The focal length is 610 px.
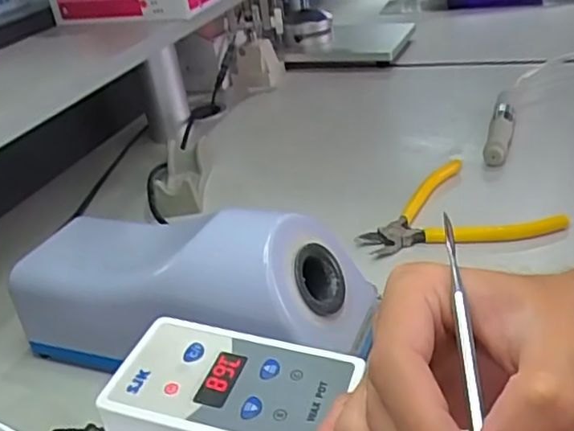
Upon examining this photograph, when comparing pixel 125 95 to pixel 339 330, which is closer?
pixel 339 330

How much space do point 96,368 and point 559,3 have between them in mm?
1138

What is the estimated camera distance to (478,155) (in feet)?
1.871

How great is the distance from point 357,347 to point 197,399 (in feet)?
0.361

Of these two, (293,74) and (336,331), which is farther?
(293,74)

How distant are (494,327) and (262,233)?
155 millimetres

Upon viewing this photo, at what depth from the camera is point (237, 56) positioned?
2.878 ft

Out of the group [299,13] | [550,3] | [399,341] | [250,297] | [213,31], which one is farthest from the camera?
[550,3]

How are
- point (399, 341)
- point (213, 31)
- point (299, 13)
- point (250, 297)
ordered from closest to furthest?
1. point (399, 341)
2. point (250, 297)
3. point (213, 31)
4. point (299, 13)

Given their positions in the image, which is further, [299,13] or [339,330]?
[299,13]

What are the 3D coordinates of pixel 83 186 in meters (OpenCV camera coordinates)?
(-0.204, -0.029, 0.623)

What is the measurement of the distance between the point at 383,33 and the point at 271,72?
34.4 cm

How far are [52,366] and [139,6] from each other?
37.9 centimetres

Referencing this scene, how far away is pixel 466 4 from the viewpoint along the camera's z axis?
1241 millimetres

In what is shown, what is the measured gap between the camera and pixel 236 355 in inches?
11.21

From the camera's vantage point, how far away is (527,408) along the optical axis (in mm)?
159

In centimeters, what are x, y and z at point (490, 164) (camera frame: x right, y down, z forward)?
(18.4, -4.6, 54.3)

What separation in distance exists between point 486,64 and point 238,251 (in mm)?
626

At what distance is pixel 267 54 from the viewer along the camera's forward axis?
88.7cm

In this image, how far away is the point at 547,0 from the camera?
1.130 metres

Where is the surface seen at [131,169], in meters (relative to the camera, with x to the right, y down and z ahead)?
(-0.159, -0.047, 0.633)

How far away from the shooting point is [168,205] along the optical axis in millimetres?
541

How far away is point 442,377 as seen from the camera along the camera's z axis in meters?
0.230
